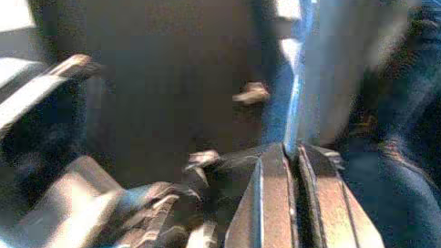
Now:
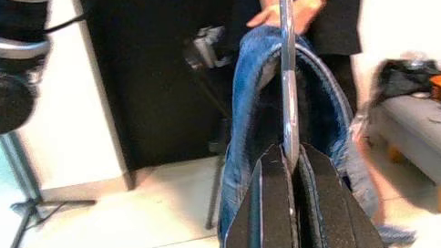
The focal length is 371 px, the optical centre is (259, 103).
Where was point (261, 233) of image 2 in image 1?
on the gripper
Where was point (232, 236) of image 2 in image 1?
on the gripper
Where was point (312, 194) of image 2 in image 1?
on the gripper
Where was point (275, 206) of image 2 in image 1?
on the gripper
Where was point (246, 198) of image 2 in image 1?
on the gripper
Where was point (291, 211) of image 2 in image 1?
on the gripper
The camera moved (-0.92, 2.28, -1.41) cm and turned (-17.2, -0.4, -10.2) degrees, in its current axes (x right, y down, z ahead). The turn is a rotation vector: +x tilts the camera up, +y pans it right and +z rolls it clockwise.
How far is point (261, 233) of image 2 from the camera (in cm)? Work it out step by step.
In image 1: it moves with the camera, so can't triangulate
Depth by eye ≈ 7.0 cm
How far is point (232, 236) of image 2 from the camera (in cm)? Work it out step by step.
In image 1: it moves with the camera, so can't triangulate
Depth by eye ≈ 7.3 cm
